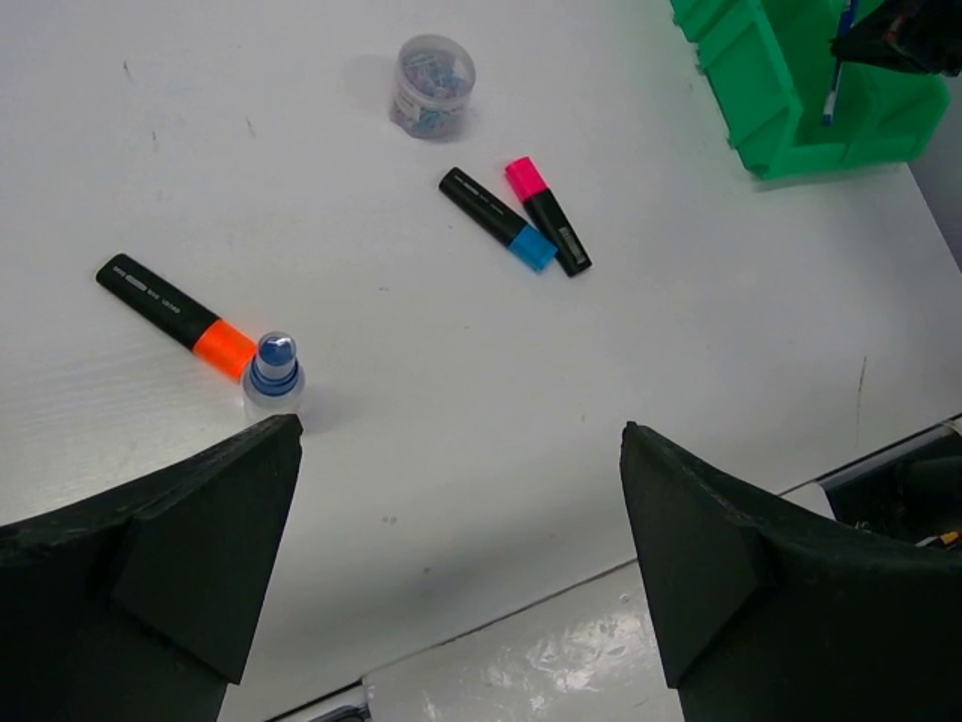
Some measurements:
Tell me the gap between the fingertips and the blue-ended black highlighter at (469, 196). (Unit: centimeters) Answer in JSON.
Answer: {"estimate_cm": 33.9}
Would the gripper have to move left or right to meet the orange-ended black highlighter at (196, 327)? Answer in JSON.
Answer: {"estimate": "left"}
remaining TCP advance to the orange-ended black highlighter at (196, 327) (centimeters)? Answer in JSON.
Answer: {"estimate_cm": 16.2}
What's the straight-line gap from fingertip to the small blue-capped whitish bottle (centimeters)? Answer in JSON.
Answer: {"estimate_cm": 15.7}
